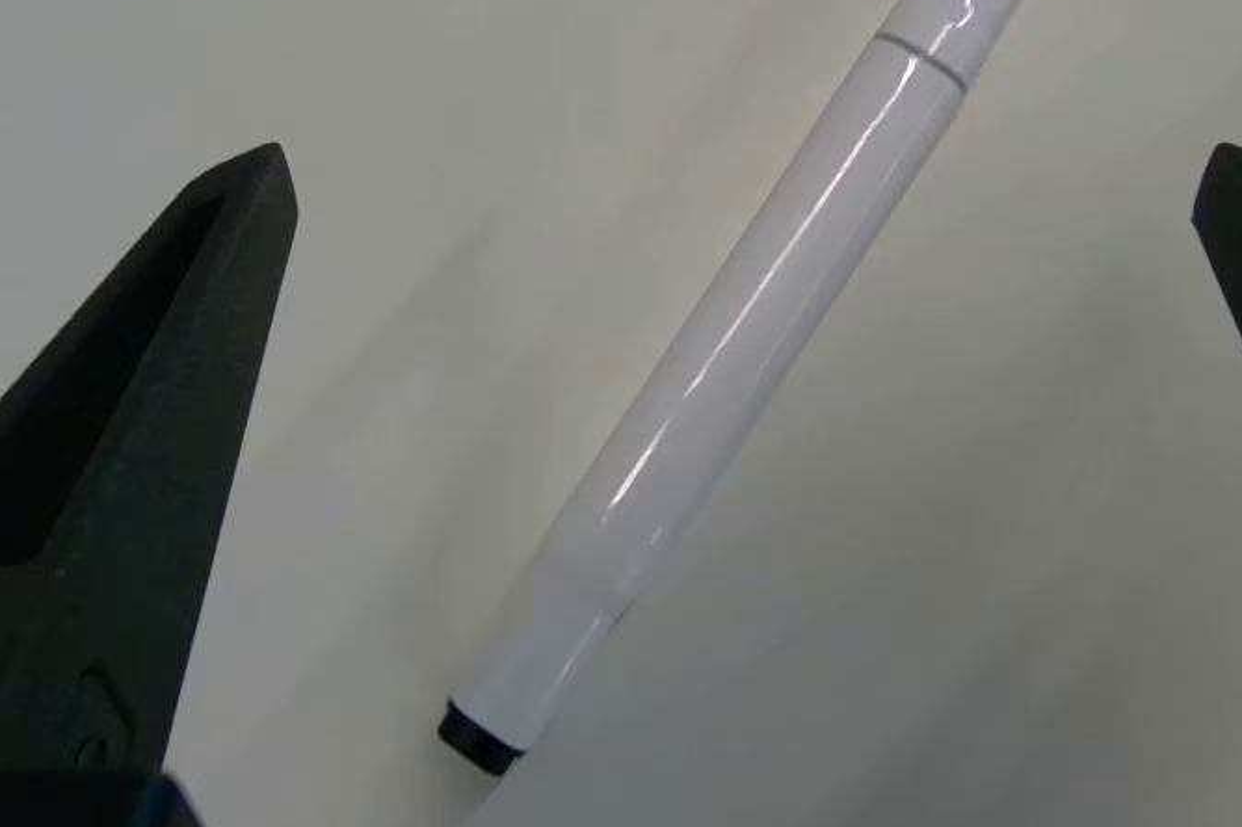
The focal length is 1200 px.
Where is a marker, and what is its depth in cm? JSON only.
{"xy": [880, 127], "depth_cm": 17.6}
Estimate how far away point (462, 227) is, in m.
0.19
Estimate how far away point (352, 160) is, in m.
0.19
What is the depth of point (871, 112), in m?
0.18
